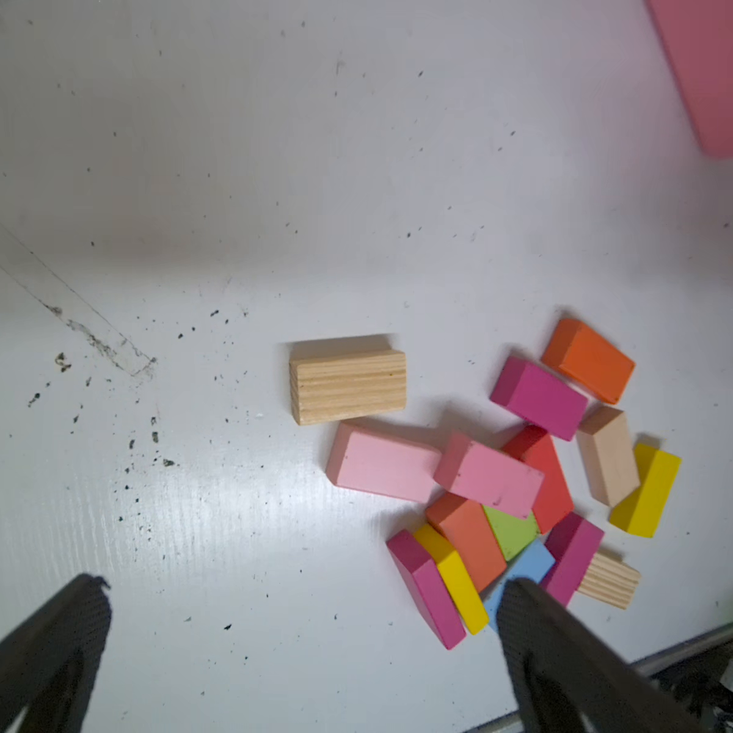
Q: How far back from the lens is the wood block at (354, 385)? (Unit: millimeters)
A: About 204 mm.
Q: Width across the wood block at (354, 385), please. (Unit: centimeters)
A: Close to 3.0 cm.
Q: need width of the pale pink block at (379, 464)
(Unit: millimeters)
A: Probably around 30 mm.
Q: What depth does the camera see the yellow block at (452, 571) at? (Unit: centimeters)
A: I'd estimate 22.7 cm.
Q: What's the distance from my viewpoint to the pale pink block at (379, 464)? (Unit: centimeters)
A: The pale pink block at (379, 464) sits about 21.7 cm away.
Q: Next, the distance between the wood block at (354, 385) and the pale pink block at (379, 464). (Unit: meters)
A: About 0.045 m.
